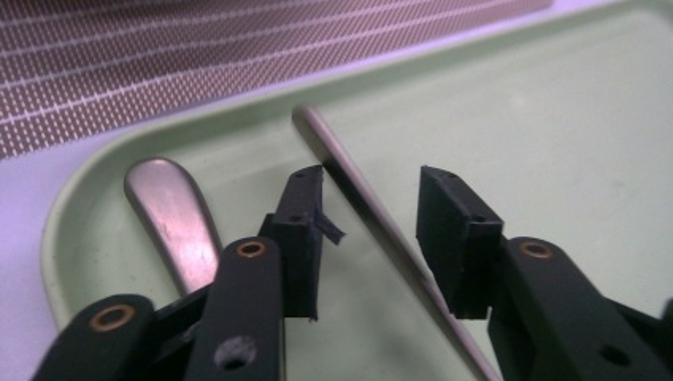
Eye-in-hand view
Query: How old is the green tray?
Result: Can't tell from the photo.
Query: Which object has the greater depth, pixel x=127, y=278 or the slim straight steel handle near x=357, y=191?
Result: The slim straight steel handle near x=357, y=191
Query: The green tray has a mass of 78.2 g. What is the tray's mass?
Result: The tray's mass is 78.2 g.
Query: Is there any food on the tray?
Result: No, there is no food on the tray.
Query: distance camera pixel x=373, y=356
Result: About 10.2 cm
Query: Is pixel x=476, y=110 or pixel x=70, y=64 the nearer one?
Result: Pixel x=70, y=64
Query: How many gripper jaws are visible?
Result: There are two gripper jaws.
